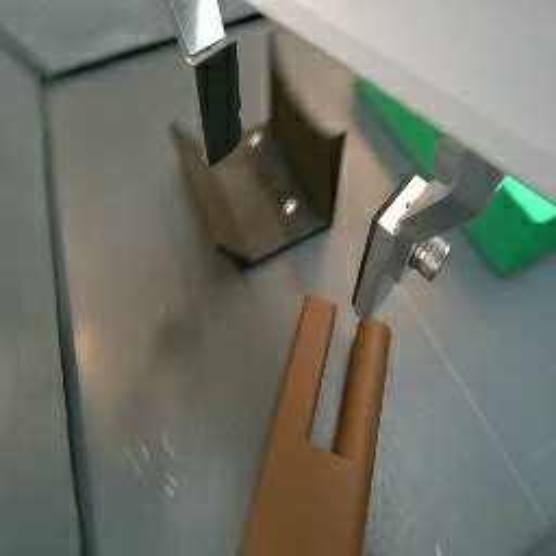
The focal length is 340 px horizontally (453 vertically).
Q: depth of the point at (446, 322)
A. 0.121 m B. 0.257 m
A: B
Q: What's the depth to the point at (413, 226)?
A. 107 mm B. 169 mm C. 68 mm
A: A
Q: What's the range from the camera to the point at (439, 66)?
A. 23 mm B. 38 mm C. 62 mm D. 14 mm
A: C
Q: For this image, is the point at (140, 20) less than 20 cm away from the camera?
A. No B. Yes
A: A
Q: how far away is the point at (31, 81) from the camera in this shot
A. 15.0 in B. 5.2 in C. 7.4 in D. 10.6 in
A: A
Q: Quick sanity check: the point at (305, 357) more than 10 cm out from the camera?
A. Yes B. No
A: A
